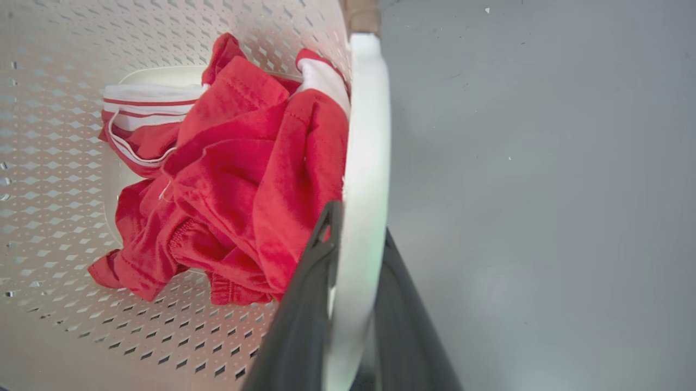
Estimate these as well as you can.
Question: What's the camera's distance to the spot at (131, 76)?
[a] 0.071 metres
[b] 0.259 metres
[c] 0.168 metres
[d] 0.109 metres
Answer: b

Question: Estimate how far from the lens the spot at (45, 220) is.
[a] 0.129 metres
[b] 0.042 metres
[c] 0.073 metres
[d] 0.227 metres
Answer: d

Question: Along the viewing direction, how far away is the spot at (61, 200)?
[a] 0.239 metres
[b] 0.130 metres
[c] 0.442 metres
[d] 0.070 metres
Answer: a

Question: Camera distance of the spot at (304, 112)?
[a] 0.040 metres
[b] 0.079 metres
[c] 0.155 metres
[d] 0.303 metres
Answer: c

Question: Determine the distance from the spot at (131, 76) to the spot at (304, 112).
[a] 0.107 metres
[b] 0.050 metres
[c] 0.226 metres
[d] 0.024 metres
Answer: c

Question: Distance of the spot at (85, 130) from the lens?
[a] 0.254 metres
[b] 0.165 metres
Answer: a

